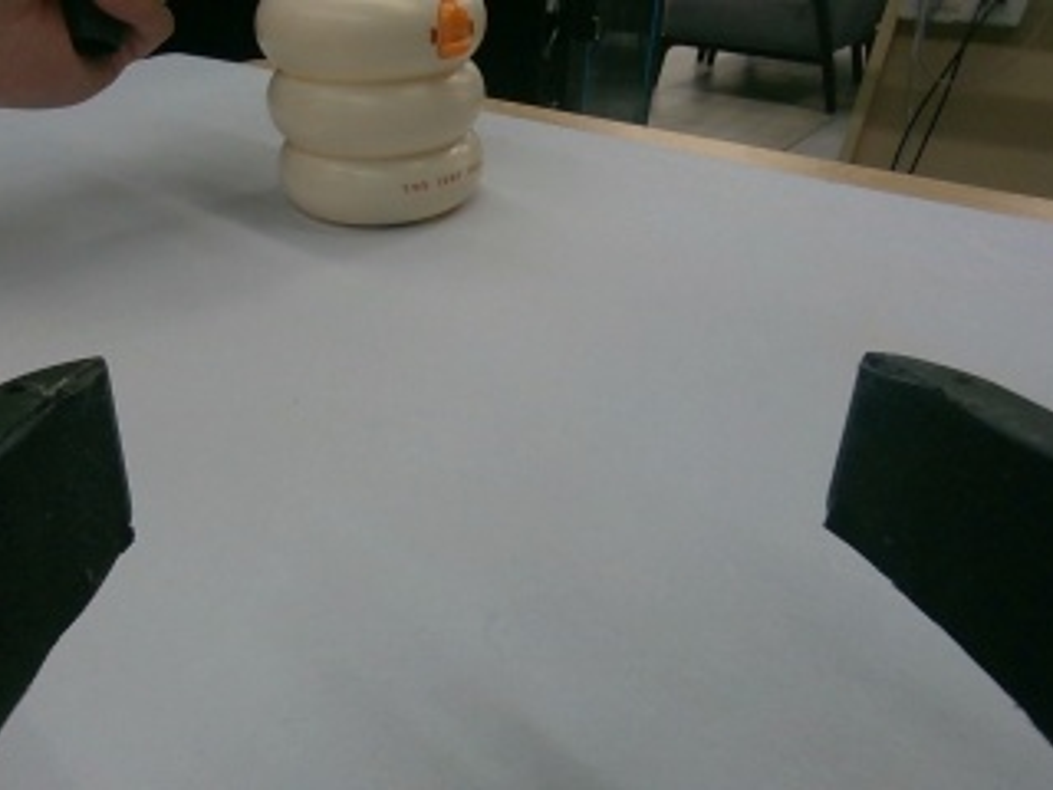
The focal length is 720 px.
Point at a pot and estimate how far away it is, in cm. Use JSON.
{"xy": [380, 113], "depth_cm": 30.6}
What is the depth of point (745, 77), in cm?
342.6
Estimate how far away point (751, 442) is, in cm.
20.9
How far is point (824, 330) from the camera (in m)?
0.257
